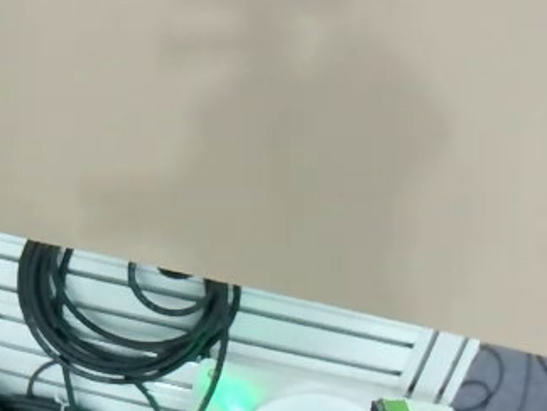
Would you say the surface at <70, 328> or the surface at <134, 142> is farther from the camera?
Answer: the surface at <70, 328>
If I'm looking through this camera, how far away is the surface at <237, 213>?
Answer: 12.7 inches
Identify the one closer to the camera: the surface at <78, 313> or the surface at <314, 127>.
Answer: the surface at <314, 127>
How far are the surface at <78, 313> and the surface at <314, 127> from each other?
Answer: 11.4 inches
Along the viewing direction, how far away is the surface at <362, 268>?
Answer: 13.2 inches
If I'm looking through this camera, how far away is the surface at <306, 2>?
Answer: 11.3 inches
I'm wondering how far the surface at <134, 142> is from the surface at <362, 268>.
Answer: 5.5 inches
